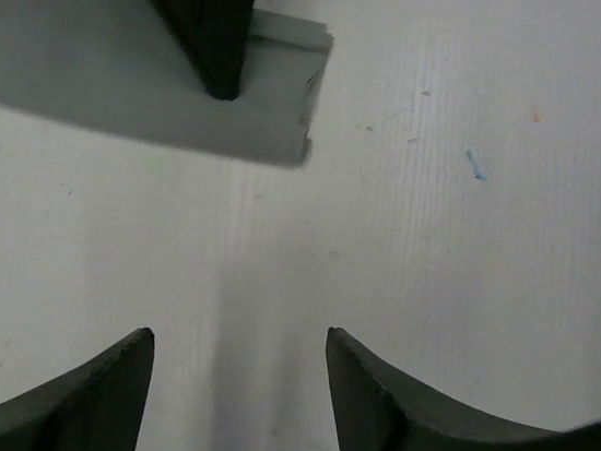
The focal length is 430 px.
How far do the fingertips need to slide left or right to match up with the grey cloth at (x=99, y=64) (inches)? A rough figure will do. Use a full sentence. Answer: For the fingers to line up with the grey cloth at (x=99, y=64), the hand should shift 3 in to the left.
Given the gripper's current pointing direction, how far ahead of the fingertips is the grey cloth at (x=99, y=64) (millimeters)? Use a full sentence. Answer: Measured along the approach axis, the fingertips are short of the grey cloth at (x=99, y=64) by 154 mm.
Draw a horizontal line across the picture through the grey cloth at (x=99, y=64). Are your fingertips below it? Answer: Yes.
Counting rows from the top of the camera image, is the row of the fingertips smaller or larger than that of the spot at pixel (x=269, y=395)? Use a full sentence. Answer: The row number is smaller for the fingertips.
